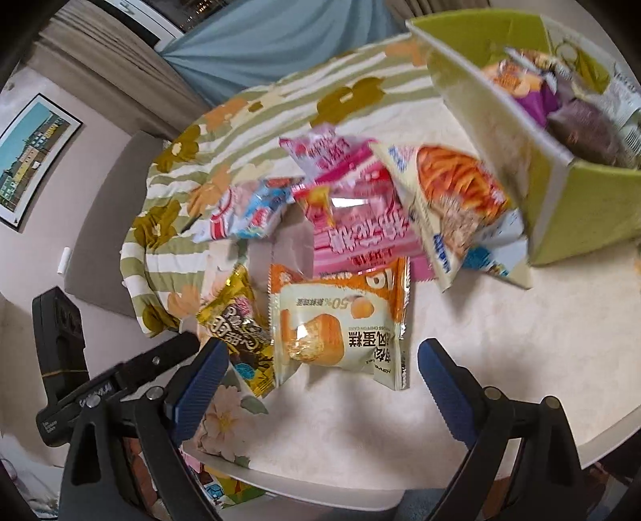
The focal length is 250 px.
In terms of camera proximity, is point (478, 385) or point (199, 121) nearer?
point (478, 385)

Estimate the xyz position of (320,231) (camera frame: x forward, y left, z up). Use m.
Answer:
(0.211, 0.001, 0.037)

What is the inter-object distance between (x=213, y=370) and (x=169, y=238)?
3.019ft

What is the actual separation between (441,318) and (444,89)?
0.892 ft

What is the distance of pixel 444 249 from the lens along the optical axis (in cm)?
12.4

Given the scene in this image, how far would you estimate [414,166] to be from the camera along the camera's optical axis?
14.1 cm

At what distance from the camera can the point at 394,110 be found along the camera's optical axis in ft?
1.669

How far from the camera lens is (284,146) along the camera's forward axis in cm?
30.1

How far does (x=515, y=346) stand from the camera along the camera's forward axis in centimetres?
14.1

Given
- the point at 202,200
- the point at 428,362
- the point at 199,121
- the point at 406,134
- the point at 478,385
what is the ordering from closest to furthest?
the point at 478,385
the point at 428,362
the point at 406,134
the point at 202,200
the point at 199,121

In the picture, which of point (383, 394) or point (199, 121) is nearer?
point (383, 394)

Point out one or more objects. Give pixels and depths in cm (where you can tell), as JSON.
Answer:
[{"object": "noodle-print packet", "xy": [457, 200], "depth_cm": 12.2}, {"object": "lime green box", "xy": [577, 209]}, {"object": "pink striped packet", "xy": [361, 229], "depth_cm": 18.8}]

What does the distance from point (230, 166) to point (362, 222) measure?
2.735ft

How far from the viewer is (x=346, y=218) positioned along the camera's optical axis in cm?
18.7

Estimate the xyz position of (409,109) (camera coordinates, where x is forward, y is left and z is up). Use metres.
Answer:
(0.492, -0.220, 0.417)

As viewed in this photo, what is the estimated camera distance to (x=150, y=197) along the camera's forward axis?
868 millimetres

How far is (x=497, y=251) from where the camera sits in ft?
0.495

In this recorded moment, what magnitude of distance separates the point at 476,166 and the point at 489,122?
5.0cm
